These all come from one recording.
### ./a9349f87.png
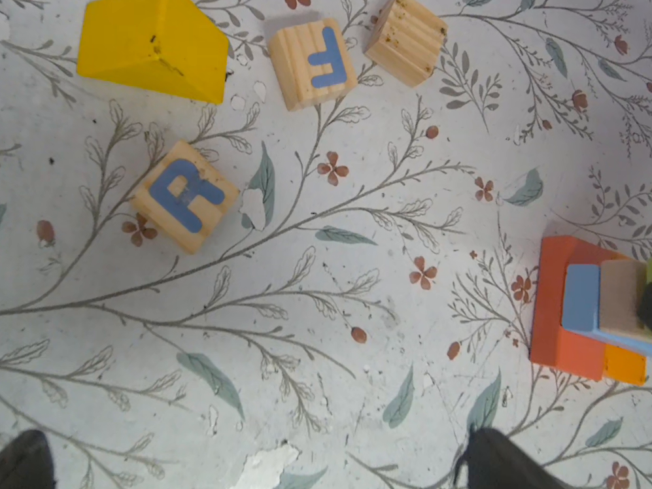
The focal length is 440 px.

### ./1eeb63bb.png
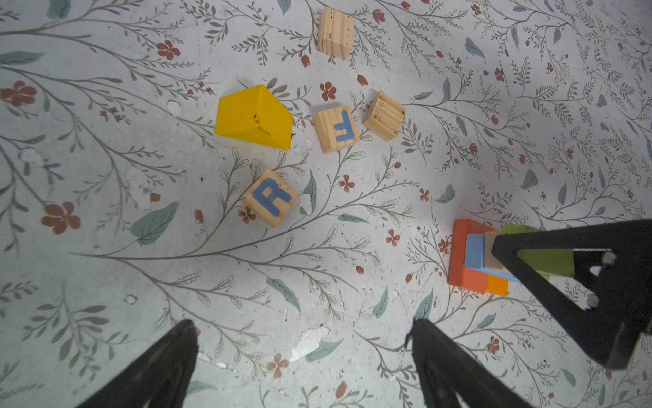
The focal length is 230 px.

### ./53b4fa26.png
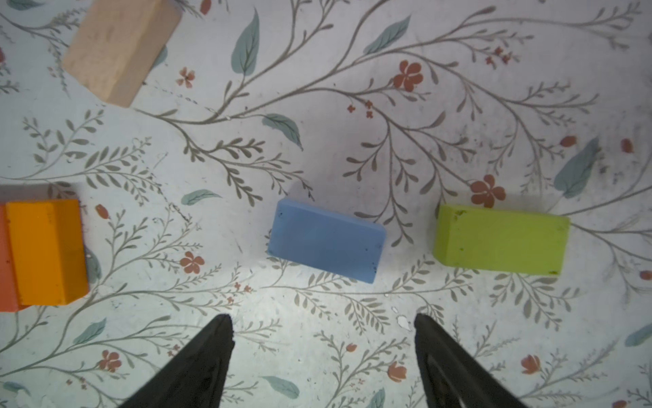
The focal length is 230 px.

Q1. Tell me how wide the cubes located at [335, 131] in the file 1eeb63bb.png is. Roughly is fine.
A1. 3 cm

